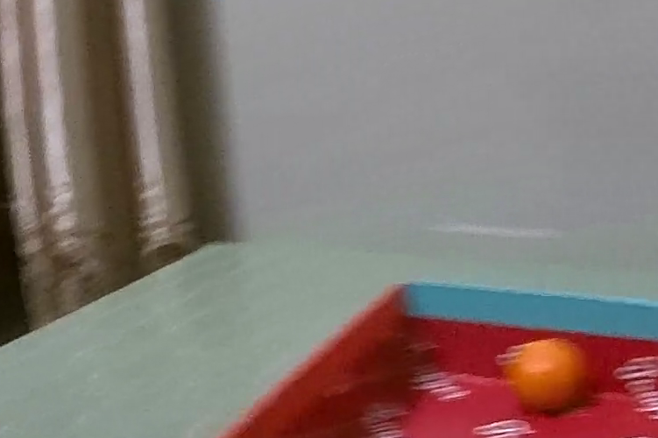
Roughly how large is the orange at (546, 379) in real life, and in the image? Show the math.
Physical size ≈ 3.8 cm
Opposite edges: (546, 339), (546, 412)
Apparent size = 412 - 339 = 73 px
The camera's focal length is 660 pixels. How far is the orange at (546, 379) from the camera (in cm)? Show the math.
Depth = focal length × physical size / apparent size = 660 × 3.8 / 73 = 34.4 cm
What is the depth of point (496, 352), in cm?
36.5
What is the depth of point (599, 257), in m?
0.59
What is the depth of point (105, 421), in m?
0.36
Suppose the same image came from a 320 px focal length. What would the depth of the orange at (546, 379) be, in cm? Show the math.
Depth = focal length × physical size / apparent size = 320 × 3.8 / 73 = 16.7 cm
